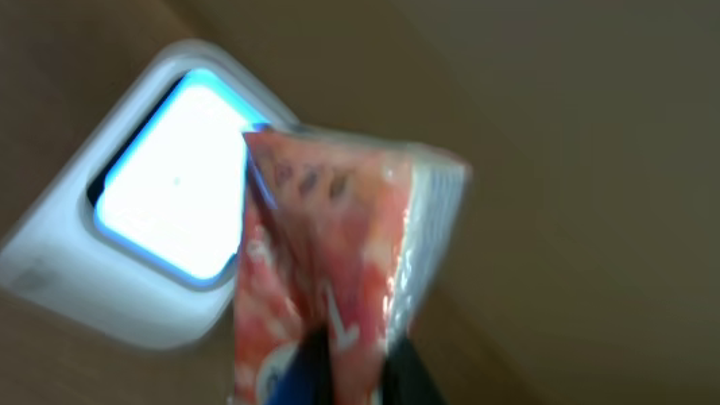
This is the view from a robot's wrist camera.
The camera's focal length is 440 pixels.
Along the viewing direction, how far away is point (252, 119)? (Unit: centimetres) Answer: 20.5 centimetres
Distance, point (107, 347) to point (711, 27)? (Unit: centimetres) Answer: 31.8 centimetres
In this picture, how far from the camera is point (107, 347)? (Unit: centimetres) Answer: 22.1 centimetres
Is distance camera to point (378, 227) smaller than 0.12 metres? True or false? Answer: true
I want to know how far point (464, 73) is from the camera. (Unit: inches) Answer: 9.7 inches
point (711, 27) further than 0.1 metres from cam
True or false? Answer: true
